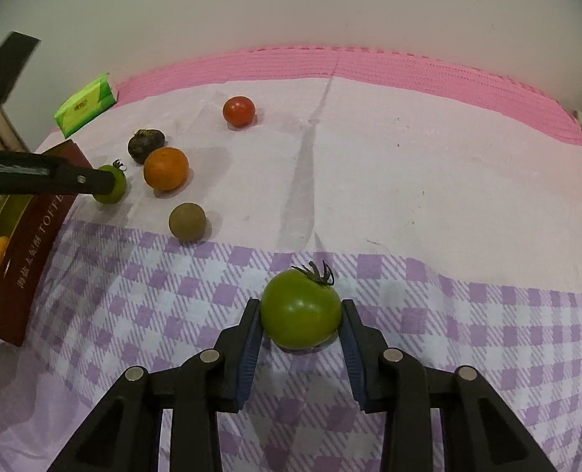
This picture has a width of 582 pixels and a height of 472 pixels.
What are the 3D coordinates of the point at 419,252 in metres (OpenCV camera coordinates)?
(0.075, 0.010, 0.138)

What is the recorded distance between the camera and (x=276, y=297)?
0.349 ft

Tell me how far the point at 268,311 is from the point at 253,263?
0.152 feet

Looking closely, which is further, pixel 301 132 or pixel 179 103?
pixel 179 103

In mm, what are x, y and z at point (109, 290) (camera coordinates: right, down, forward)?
(-130, 38, 148)

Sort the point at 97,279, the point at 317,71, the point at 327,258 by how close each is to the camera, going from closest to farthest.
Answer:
the point at 327,258, the point at 97,279, the point at 317,71

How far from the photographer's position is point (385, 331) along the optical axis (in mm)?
109

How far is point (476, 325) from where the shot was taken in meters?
0.110

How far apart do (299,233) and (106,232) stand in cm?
16.4

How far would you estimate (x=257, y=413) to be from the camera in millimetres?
101

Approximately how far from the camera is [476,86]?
0.857ft

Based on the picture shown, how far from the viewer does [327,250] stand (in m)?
0.134

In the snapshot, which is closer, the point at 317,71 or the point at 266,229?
the point at 266,229

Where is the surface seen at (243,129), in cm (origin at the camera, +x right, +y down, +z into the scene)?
(-4.5, -10.0, 22.8)

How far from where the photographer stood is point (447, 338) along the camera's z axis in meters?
0.102

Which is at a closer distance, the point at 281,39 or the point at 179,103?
the point at 179,103

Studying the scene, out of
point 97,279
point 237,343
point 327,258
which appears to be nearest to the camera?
point 237,343

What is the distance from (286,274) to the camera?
0.113 metres

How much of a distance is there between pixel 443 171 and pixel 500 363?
0.146 meters

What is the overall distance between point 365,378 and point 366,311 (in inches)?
1.93

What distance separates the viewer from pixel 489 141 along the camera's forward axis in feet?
0.637

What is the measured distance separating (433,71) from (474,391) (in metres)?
0.406

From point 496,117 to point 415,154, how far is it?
17.8 cm
